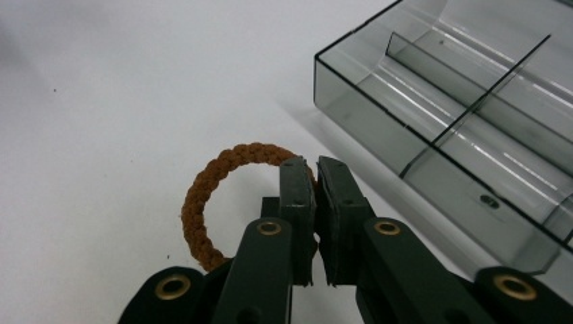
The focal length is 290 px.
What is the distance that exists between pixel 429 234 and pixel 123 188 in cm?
15.6

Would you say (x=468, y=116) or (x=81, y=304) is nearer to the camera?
(x=81, y=304)

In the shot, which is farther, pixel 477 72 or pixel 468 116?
pixel 477 72

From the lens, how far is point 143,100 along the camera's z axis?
184 mm

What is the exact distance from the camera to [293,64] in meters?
0.193

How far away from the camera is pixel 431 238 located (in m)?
0.136

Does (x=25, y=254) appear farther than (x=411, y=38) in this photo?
No

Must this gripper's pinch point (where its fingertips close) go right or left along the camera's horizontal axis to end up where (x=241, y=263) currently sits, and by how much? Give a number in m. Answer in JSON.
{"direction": "left", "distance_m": 0.018}

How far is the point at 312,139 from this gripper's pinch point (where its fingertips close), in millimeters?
56

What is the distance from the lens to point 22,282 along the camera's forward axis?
0.440 ft

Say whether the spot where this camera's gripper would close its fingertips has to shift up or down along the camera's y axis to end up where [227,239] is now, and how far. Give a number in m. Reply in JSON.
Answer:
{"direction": "down", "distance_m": 0.031}

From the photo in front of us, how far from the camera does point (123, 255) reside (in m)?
0.138

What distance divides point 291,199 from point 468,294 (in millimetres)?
45

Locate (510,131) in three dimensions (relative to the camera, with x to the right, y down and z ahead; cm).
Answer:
(12.0, -1.6, 15.6)

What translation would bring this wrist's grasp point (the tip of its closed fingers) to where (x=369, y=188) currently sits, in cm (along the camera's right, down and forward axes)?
(3.4, 0.7, 3.7)

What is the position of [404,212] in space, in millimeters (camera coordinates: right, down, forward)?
(58, 25, 143)

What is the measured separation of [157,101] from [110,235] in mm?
84

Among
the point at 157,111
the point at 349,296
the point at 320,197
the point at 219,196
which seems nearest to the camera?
the point at 320,197

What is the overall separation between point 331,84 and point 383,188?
2.30 inches

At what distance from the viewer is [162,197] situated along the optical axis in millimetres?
152

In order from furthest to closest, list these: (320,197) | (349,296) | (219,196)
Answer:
(219,196)
(349,296)
(320,197)

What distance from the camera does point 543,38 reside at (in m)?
0.158

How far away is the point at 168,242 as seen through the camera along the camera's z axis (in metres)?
0.141

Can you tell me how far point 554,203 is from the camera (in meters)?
0.140

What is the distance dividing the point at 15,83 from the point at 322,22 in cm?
21.4

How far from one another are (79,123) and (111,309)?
0.113 meters

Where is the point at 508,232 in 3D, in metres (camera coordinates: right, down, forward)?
(0.080, 0.026, 0.105)
